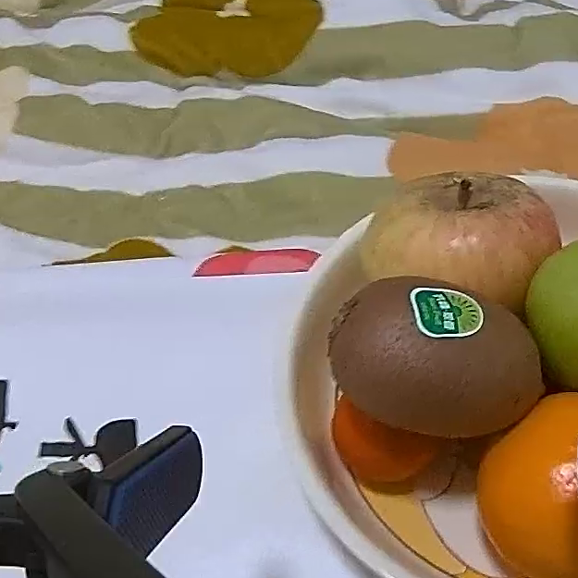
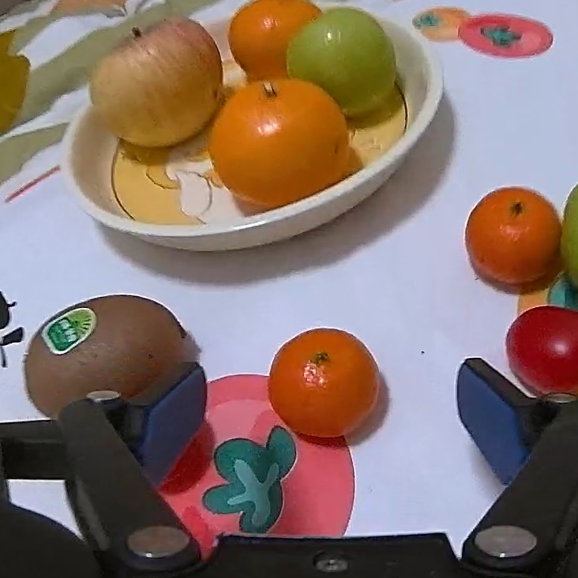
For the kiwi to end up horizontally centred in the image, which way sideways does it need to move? Right
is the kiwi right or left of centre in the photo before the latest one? Right
